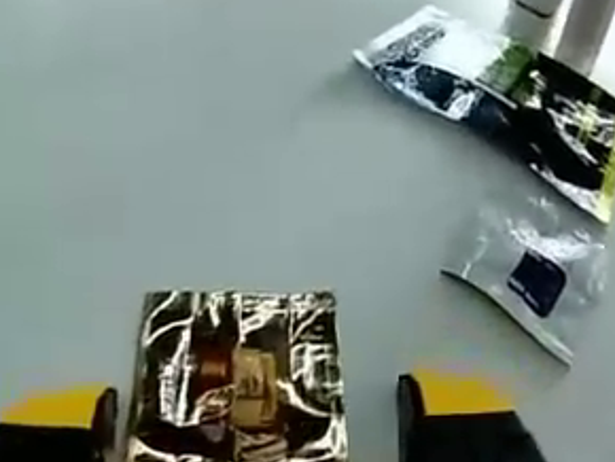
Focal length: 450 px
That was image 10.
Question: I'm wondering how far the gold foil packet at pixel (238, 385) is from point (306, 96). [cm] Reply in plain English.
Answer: I'd say 14.0cm.

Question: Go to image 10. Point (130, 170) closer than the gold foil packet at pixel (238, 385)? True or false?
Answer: False.

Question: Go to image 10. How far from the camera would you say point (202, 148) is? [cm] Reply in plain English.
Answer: Roughly 18.5cm.

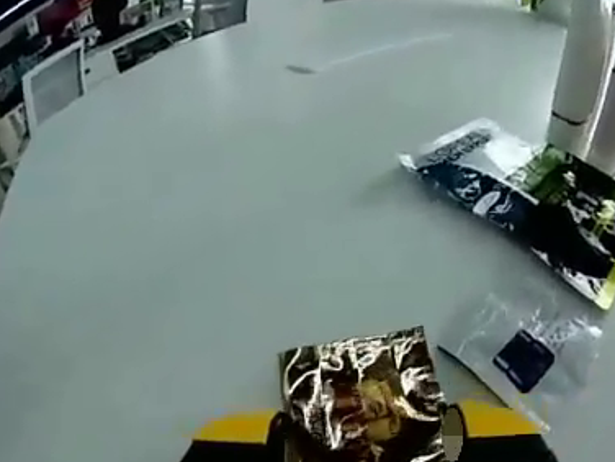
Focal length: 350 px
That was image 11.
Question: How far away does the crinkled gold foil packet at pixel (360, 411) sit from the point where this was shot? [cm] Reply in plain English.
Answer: The depth is 10.7cm.

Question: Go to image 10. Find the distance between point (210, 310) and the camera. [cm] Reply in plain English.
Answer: Roughly 14.0cm from the viewpoint.

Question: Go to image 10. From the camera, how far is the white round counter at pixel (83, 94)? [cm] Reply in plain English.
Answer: 20.4cm or so.

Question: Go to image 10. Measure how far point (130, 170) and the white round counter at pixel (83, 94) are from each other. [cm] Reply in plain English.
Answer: I get 6.9cm.

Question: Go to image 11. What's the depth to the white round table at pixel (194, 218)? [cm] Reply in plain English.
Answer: 22.5cm.

